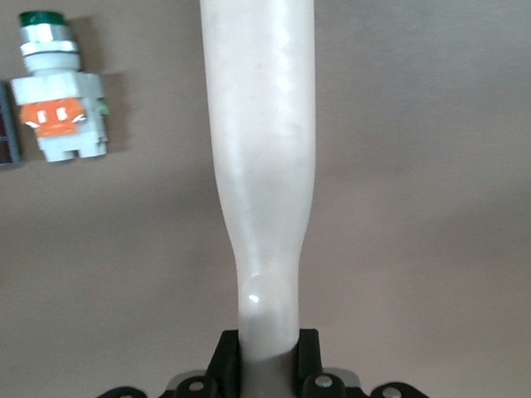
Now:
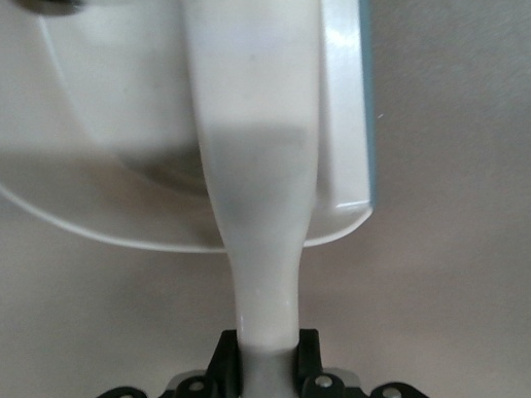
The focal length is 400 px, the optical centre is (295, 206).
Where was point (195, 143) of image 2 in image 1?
out of view
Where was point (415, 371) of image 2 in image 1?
[64, 391]
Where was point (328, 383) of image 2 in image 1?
on the gripper
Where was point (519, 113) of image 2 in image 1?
[49, 212]
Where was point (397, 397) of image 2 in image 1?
on the gripper
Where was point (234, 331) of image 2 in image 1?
on the gripper
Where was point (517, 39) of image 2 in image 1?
[27, 168]
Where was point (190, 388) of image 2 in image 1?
on the gripper
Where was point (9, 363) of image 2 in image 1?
out of view
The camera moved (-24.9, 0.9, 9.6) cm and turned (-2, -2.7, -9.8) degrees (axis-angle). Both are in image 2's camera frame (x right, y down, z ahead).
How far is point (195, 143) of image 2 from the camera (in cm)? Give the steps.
Same point in image 1: out of view, so can't triangulate
Depth ≈ 19.2 cm
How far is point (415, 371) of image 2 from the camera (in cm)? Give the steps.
Same point in image 1: (64, 391)
Lens distortion: small
Without the rotation = (64, 391) rotated by (2, 2.7, 9.8) degrees = (66, 331)
Parallax in x = 66 - 415 = -349 px
Pixels from centre = 66 - 295 = -229 px
Depth = (focal length · move right - pixels from centre · move ahead) / parallax = (400 · (-24.9) - (-229) · 9.6) / (-349) = (-9960 - (-2198.4)) / (-349) = -7761.6 / (-349) = 22.2 cm
